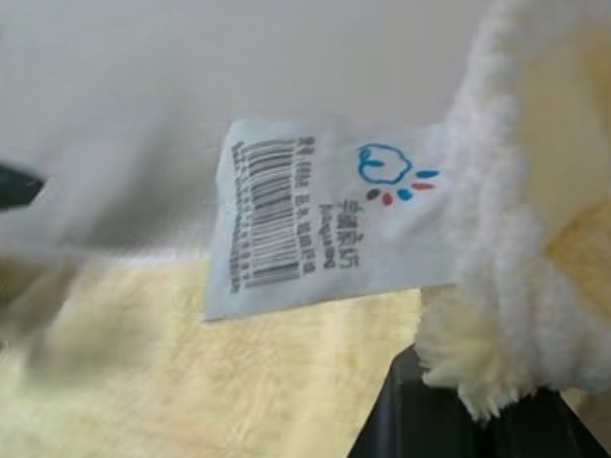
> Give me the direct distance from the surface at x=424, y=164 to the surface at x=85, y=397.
22.1 cm
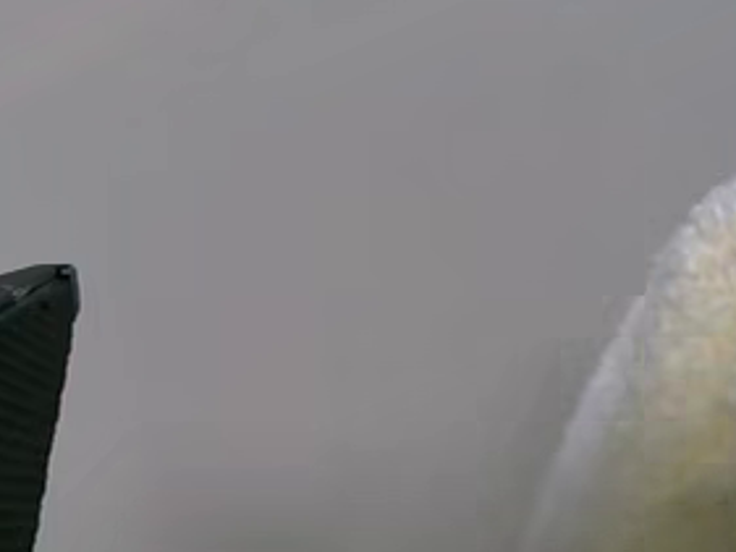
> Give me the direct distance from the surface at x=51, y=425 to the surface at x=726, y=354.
6.1 cm
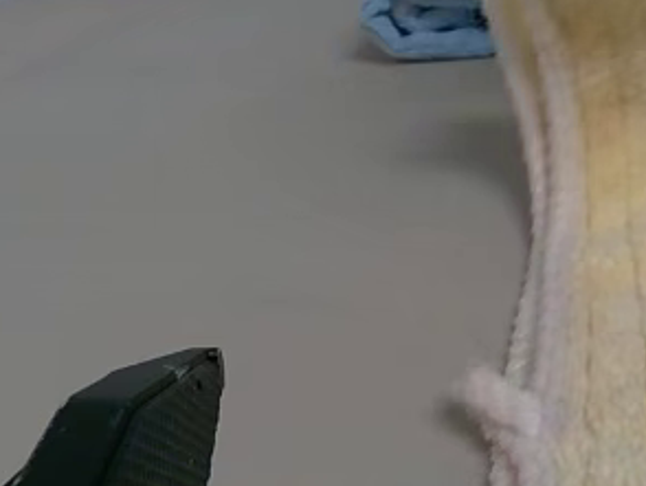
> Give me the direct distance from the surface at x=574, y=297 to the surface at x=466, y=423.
5.1 cm
